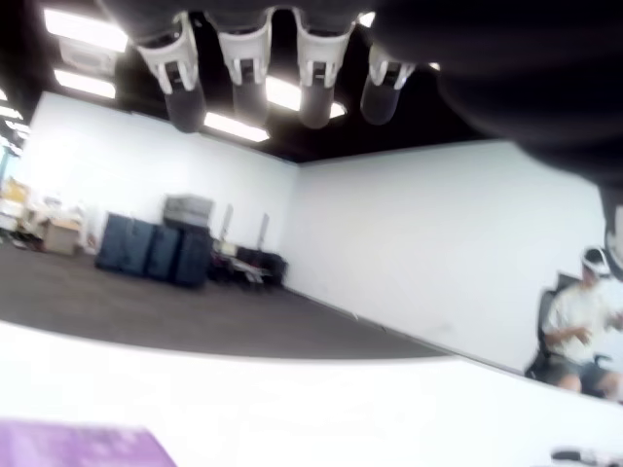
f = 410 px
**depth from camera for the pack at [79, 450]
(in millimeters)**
121

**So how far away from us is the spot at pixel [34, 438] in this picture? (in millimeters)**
113

